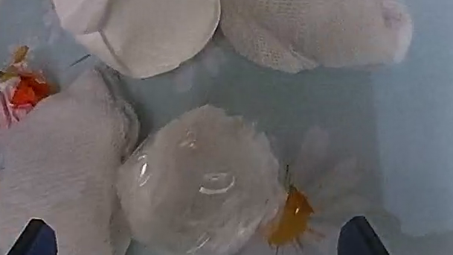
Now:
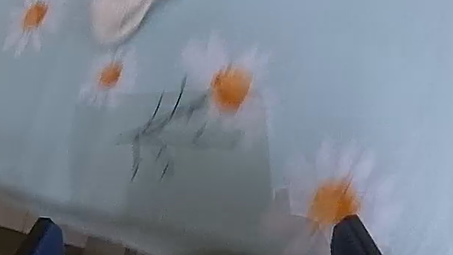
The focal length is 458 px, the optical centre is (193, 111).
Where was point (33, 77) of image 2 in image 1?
out of view
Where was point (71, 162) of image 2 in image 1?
out of view
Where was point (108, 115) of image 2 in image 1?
out of view
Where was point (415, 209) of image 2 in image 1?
out of view
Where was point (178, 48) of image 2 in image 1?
out of view
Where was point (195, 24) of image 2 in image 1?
out of view
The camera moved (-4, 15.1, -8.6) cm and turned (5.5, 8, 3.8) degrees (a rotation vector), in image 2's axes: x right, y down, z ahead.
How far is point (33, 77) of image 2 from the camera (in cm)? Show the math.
Match in image 1: out of view, so can't triangulate
Depth by eye: about 28.9 cm
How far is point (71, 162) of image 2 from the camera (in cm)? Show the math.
Match in image 1: out of view, so can't triangulate
Depth by eye: about 24.6 cm
